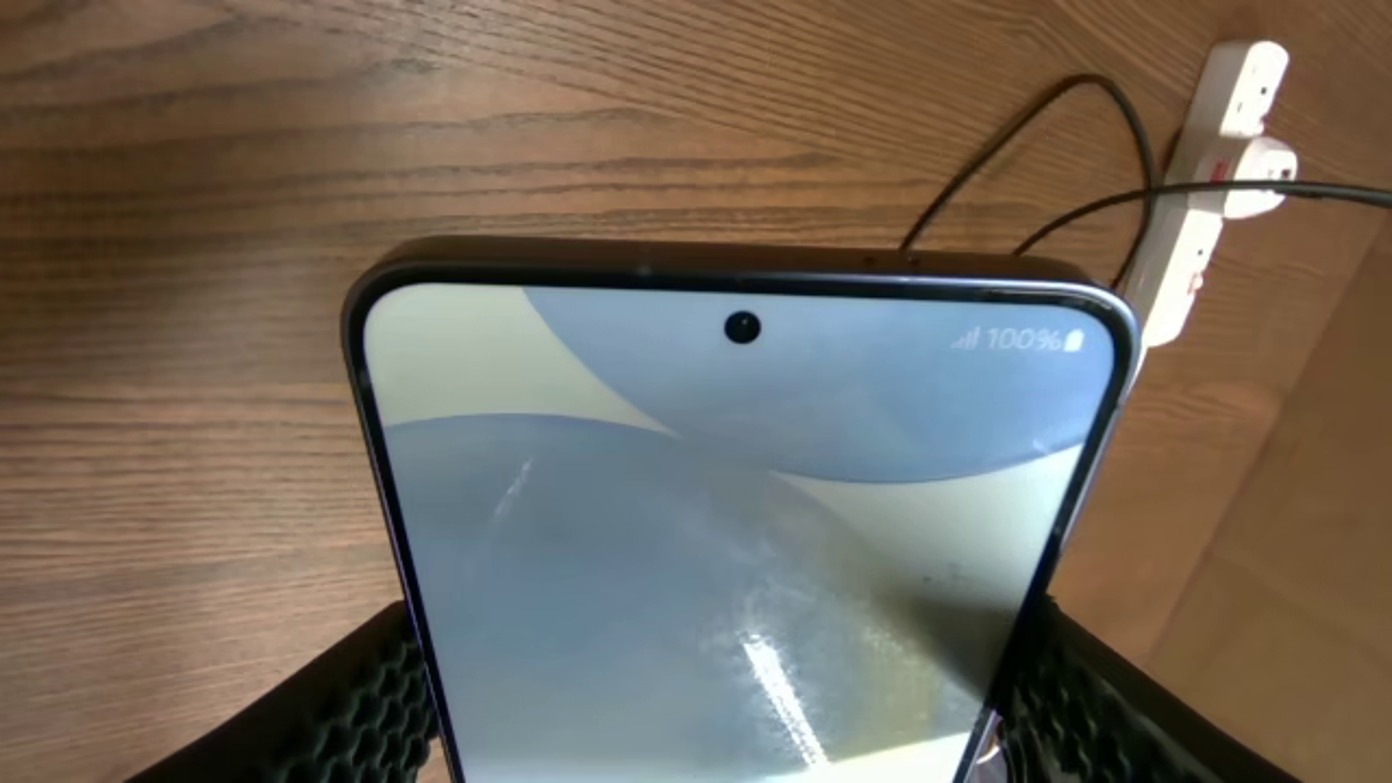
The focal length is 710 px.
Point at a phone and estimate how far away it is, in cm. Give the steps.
Position in the image: (736, 468)
Edge pixels: (386, 510), (1077, 510)
Size in the image = 1077 - 386 = 691 px
True size ≈ 7.3 cm
Depth = focal length × true size / size in the image = 710 × 7.3 / 691 = 7.5 cm
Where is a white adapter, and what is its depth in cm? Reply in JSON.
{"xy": [1245, 68], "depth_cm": 44.8}
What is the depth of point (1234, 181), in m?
0.444
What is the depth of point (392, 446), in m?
0.070
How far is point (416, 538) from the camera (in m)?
0.076
